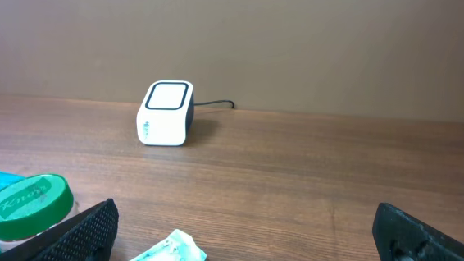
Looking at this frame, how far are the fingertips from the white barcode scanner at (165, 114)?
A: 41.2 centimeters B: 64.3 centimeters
A
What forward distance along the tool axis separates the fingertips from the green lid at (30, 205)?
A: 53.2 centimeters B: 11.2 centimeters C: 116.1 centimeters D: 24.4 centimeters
B
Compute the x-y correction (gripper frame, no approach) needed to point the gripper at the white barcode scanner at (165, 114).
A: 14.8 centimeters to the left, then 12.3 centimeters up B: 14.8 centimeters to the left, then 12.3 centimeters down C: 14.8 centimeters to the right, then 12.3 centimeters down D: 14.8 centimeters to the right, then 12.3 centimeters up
B
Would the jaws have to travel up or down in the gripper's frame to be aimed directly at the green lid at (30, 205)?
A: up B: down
B
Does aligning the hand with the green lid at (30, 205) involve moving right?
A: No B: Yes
A
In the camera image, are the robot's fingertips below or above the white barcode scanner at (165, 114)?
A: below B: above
A
